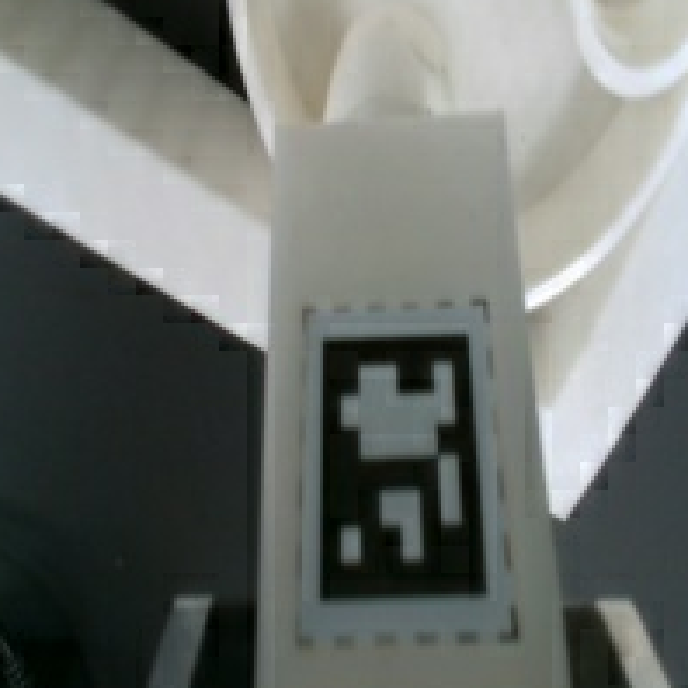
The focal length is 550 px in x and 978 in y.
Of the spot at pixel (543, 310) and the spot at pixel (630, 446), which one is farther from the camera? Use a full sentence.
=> Given the spot at pixel (630, 446) and the spot at pixel (543, 310), the farther one from the lens is the spot at pixel (630, 446).
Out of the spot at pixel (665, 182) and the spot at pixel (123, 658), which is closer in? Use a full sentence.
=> Of the spot at pixel (123, 658) and the spot at pixel (665, 182), the one nearer the lens is the spot at pixel (665, 182).
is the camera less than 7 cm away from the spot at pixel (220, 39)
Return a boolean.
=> False
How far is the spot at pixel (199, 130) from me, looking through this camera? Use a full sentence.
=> From where the picture was taken, the spot at pixel (199, 130) is about 13.6 cm away.
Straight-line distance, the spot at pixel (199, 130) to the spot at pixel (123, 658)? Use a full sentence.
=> distance from the spot at pixel (199, 130) to the spot at pixel (123, 658) is roughly 15.6 cm
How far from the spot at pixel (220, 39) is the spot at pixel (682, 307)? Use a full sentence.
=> The spot at pixel (220, 39) lies at a distance from the spot at pixel (682, 307) of about 12.0 cm.
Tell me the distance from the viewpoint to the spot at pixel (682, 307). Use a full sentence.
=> The distance between the lens and the spot at pixel (682, 307) is 12.8 cm.
